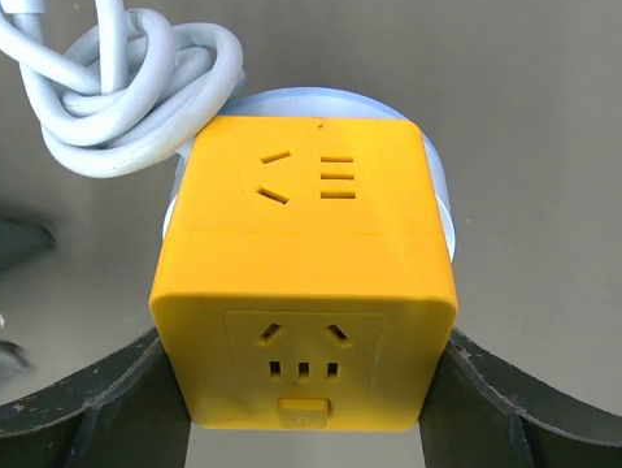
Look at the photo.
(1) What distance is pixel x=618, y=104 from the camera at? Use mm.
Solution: I'd estimate 225 mm.
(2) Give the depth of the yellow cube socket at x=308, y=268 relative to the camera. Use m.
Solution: Its depth is about 0.095 m.
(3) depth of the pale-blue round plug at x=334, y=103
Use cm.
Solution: That's 15.2 cm.
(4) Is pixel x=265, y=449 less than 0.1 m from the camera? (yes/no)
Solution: No.
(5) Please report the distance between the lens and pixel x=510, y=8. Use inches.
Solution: The camera is 8.9 in from pixel x=510, y=8.
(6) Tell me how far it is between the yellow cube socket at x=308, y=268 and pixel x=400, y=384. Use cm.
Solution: Best guess: 3.7 cm.
